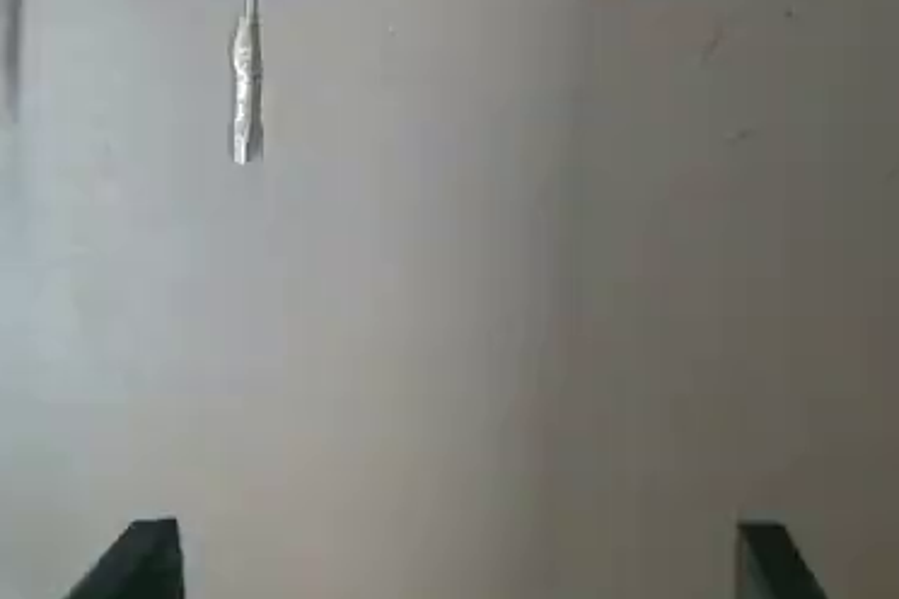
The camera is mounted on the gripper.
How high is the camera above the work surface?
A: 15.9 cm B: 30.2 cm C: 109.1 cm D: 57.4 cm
D
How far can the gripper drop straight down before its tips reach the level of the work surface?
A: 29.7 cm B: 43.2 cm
B
